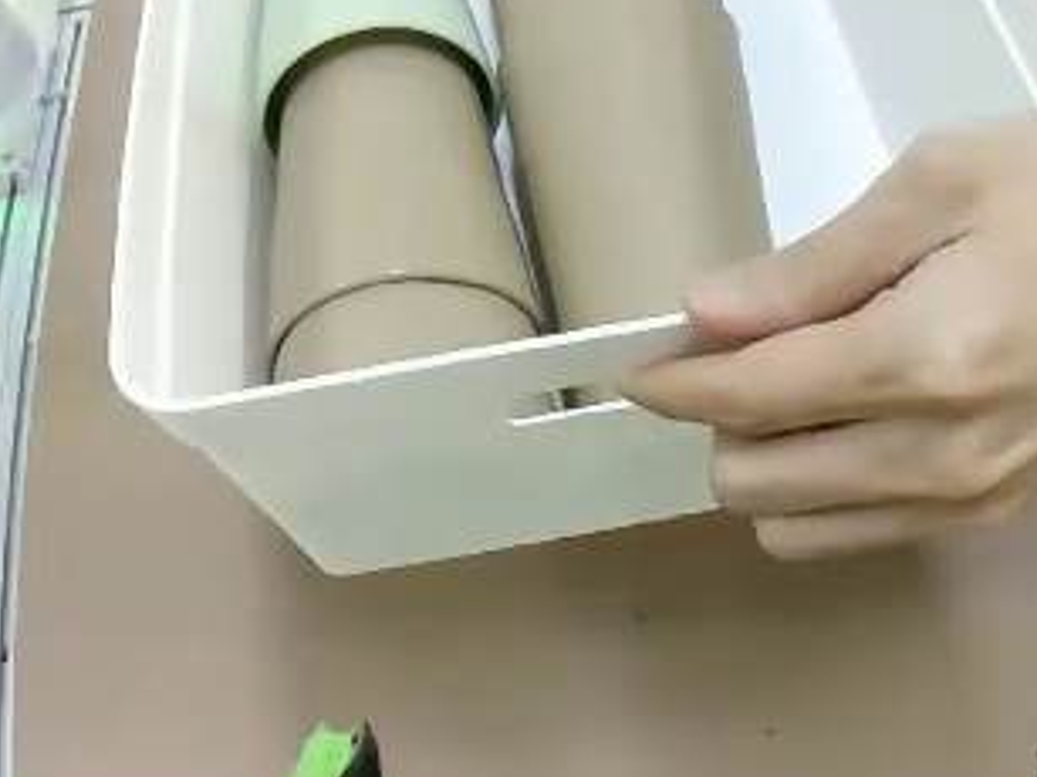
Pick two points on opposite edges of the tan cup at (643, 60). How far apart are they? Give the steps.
Real size ~ 8.0 cm
Edge pixels: (505, 84), (738, 45)
Size in the image = sqrt((738 - 505)**2 + (84 - 45)**2) = 236 px
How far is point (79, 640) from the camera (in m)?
0.49
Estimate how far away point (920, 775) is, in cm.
46.8
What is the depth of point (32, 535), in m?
0.52
